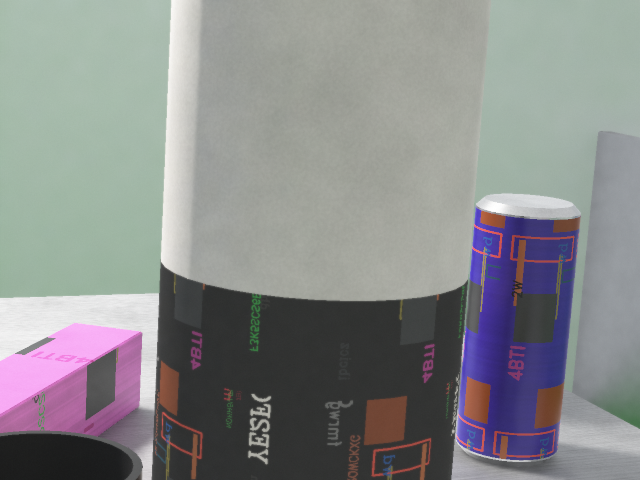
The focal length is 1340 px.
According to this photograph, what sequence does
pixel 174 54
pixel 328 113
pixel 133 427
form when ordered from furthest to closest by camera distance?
pixel 133 427 > pixel 174 54 > pixel 328 113

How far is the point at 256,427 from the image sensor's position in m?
0.35

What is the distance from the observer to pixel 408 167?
34.1cm

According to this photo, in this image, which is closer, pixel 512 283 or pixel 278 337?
pixel 278 337

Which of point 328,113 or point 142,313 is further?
point 142,313

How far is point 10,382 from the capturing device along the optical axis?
2.057ft

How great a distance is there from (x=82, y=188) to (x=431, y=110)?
114.04 inches

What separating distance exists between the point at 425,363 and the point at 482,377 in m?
0.33

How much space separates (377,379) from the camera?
350 mm

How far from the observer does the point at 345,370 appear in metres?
0.35

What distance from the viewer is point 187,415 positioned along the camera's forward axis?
0.36m

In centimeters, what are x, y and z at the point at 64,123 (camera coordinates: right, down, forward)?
(-60.0, -27.3, 314.3)

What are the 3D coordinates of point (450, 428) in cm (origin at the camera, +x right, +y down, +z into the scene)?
(3.7, 5.3, 37.7)

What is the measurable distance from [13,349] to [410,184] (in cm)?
54.7

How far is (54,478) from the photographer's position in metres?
0.46

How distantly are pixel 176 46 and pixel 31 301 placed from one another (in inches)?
25.08

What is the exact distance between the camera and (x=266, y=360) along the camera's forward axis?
346 millimetres

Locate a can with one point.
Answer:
(517, 328)
